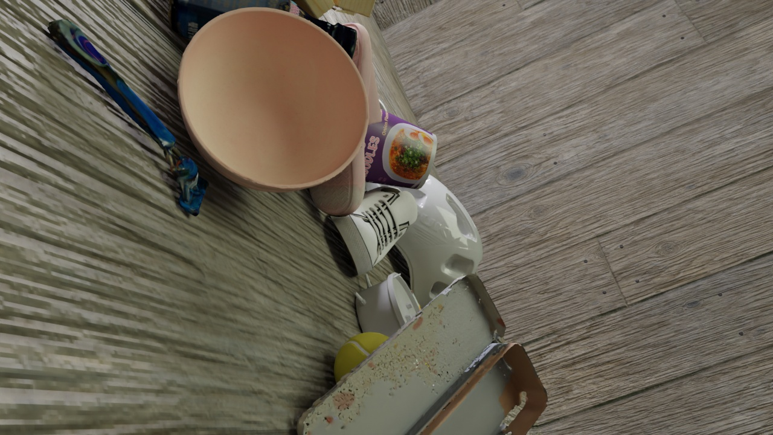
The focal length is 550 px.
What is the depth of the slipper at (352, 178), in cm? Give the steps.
Edge pixels: (366, 29), (327, 214)
Physical size across the view: about 22.0 cm
Size in the image = sqrt((366 - 327)^2 + (214 - 29)^2) = 189 px
Distance = focal length * physical size / size in the image = 550 * 22.0 / 189 = 64.0 cm
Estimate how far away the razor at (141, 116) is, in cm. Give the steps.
Edge pixels: (55, 19), (200, 207)
Physical size across the view: about 15.2 cm
Size in the image = sqrt((200 - 55)^2 + (207 - 19)^2) = 237 px
Distance = focal length * physical size / size in the image = 550 * 15.2 / 237 = 35.3 cm
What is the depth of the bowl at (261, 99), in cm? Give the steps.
Edge pixels: (178, 99), (367, 99)
Physical size across the view: about 15.5 cm
Size in the image = 367 - 178 = 189 px
Distance = focal length * physical size / size in the image = 550 * 15.5 / 189 = 45.1 cm
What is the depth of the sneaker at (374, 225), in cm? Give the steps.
Edge pixels: (346, 246), (414, 197)
Physical size across the view: about 11.4 cm
Size in the image = sqrt((414 - 346)^2 + (246 - 197)^2) = 84 px
Distance = focal length * physical size / size in the image = 550 * 11.4 / 84 = 74.6 cm
